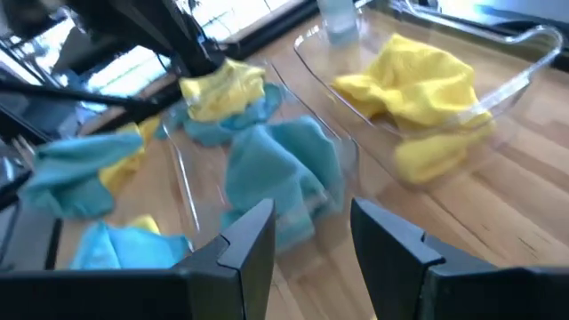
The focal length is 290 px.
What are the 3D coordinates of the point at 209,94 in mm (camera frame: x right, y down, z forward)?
(-142, -119, 515)

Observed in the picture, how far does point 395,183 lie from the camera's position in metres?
0.333

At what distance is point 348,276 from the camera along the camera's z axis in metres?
0.287

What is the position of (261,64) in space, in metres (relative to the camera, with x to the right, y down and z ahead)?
(-0.059, -0.211, 0.625)

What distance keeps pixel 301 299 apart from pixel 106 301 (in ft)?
0.931

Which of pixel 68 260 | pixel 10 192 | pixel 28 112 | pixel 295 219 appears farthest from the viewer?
pixel 10 192

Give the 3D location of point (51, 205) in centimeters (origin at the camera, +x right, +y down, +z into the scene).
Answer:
(-39.6, 7.4, 47.6)

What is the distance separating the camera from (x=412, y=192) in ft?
1.042

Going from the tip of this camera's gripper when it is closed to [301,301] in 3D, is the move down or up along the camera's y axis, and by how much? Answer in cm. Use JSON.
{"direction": "down", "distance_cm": 12.1}

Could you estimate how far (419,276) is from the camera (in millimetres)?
61

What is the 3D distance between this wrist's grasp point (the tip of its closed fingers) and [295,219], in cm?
15.8

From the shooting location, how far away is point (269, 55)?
2.097ft

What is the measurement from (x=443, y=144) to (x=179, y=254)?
33.2cm

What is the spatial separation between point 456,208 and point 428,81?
5.72 inches

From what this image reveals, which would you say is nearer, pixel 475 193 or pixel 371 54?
pixel 475 193

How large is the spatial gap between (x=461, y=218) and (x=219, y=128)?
0.365 m

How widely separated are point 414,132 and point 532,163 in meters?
0.119

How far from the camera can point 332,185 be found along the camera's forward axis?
299 mm

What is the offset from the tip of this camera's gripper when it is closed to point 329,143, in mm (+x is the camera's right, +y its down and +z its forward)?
(31, -37, 189)

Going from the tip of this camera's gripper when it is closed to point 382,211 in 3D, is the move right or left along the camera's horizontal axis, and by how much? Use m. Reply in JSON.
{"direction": "right", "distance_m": 0.019}

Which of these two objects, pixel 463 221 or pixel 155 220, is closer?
pixel 463 221

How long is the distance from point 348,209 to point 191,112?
13.13 inches

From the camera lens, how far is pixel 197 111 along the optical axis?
0.506m

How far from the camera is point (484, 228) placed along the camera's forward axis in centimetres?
26.9

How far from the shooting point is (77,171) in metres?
0.500

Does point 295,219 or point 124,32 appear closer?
point 295,219

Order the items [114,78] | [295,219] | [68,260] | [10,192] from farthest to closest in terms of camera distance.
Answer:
[114,78]
[10,192]
[68,260]
[295,219]
